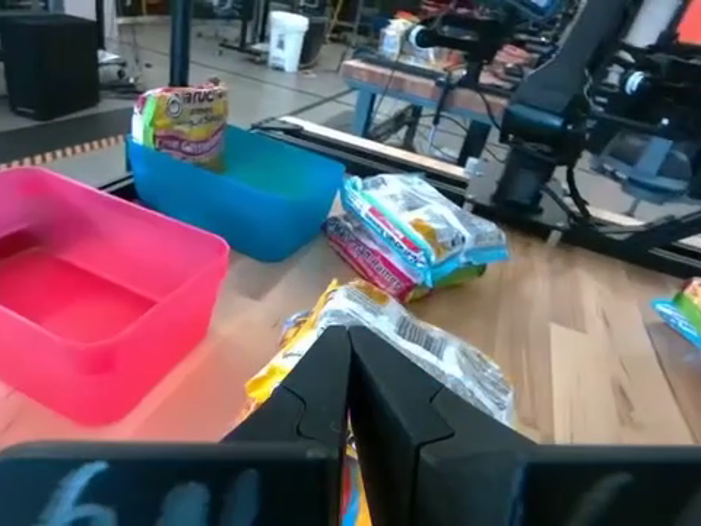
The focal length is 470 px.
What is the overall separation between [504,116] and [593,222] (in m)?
0.19

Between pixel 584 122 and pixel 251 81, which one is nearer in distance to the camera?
pixel 584 122

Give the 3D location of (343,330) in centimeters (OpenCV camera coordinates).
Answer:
(-0.2, 1.5, 10.3)

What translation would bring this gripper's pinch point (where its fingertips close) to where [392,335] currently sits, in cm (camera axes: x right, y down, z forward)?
(2.1, 1.9, 14.7)

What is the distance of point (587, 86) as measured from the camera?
541 millimetres

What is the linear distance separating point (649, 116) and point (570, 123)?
4.522 ft

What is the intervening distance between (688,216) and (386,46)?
1.45 metres

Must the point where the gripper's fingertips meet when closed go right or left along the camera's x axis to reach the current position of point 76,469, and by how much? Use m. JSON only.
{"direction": "left", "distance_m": 0.020}

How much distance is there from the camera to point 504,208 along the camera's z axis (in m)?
0.60

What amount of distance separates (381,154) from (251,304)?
1.381 ft

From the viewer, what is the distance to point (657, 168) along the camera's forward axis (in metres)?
2.66

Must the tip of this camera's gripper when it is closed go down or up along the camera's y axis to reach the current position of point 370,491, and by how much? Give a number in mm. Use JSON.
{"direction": "down", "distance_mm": 21}

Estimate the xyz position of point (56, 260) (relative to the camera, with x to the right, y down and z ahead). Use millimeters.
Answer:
(-227, -2, 345)

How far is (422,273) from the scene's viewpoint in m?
0.38

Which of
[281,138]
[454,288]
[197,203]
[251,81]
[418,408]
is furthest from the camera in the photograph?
[251,81]

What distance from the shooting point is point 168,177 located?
0.41 metres

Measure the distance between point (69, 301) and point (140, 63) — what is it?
4.54 metres

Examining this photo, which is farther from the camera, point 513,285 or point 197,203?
point 513,285

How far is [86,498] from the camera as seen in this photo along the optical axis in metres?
0.03

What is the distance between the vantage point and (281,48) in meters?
5.42

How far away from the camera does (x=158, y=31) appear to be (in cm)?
490.6

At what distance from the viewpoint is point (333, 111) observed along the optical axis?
427.6 centimetres

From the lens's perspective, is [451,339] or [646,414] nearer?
[451,339]

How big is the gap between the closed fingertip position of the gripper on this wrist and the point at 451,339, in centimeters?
18.3

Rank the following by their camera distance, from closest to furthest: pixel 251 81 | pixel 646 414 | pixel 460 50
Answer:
1. pixel 646 414
2. pixel 460 50
3. pixel 251 81

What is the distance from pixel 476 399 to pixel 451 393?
0.611ft

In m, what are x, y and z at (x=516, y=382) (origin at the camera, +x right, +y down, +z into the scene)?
(0.119, 0.087, 0.354)
